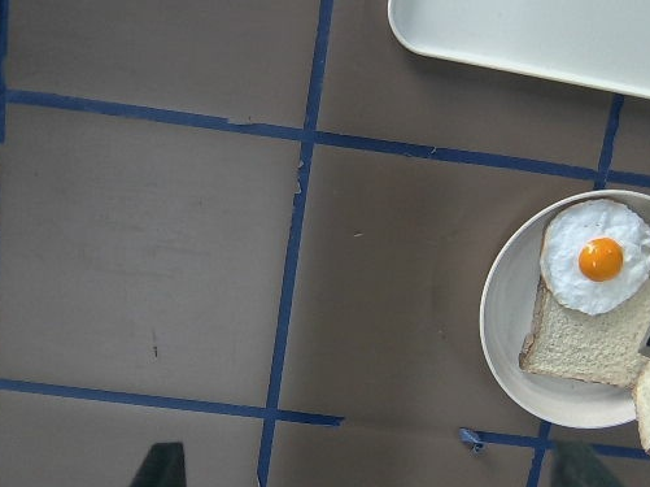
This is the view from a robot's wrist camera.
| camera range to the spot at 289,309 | 503 millimeters |
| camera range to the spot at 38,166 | 472 millimeters |
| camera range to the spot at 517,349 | 507 millimeters |
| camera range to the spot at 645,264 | 481 millimeters |
